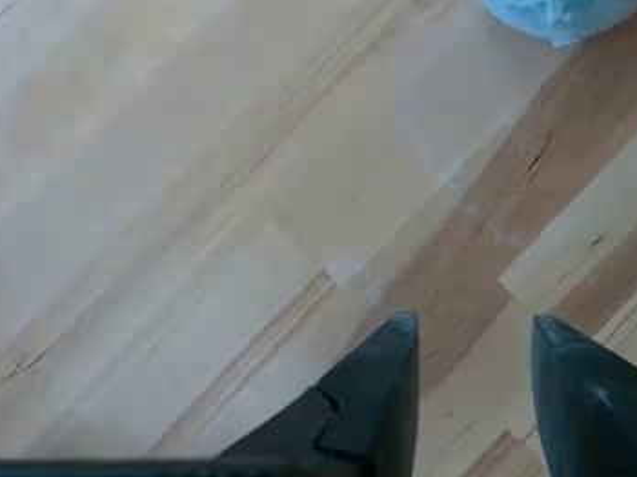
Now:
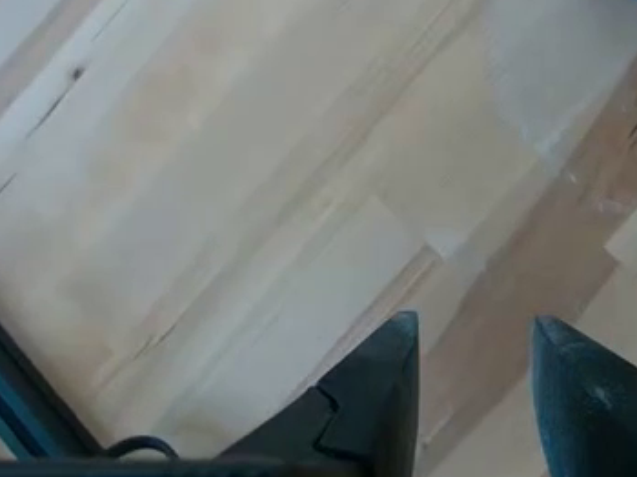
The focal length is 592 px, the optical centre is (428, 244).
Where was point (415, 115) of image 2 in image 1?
[318, 138]
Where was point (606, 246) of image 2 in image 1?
[501, 279]
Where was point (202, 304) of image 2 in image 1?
[83, 325]
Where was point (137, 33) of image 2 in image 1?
[28, 33]
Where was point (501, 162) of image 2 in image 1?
[402, 191]
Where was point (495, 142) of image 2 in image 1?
[397, 170]
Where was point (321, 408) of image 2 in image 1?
on the gripper
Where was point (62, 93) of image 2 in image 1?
out of view
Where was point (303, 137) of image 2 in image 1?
[201, 154]
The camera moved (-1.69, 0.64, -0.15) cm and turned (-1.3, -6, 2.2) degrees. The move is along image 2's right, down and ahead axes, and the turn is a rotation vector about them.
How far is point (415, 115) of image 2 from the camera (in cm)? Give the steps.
Match in image 1: (318, 138)
Lens distortion: small
Without the rotation = (318, 138) rotated by (1.3, 6, -2.2) degrees = (377, 129)
Disparity in x = 377 − 415 = -38 px
Pixels from centre = 377 − 428 = -51 px
Depth = (focal length × move right − pixels from centre × move ahead) / disparity = (592 × (-1.69) − (-51) × (-0.15)) / (-38) = (-1000.48 − 7.65) / (-38) = -1008.13 / (-38) = 26.5 cm
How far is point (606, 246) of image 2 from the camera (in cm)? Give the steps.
Match in image 1: (501, 279)
Lens distortion: small
Without the rotation = (501, 279) rotated by (1.3, 6, -2.2) degrees = (566, 262)
Disparity in x = 566 − 606 = -40 px
Pixels from centre = 566 − 428 = 138 px
Depth = (focal length × move right − pixels from centre × move ahead) / disparity = (592 × (-1.69) − 138 × (-0.15)) / (-40) = (-1000.48 − (-20.7)) / (-40) = -979.78 / (-40) = 24.5 cm
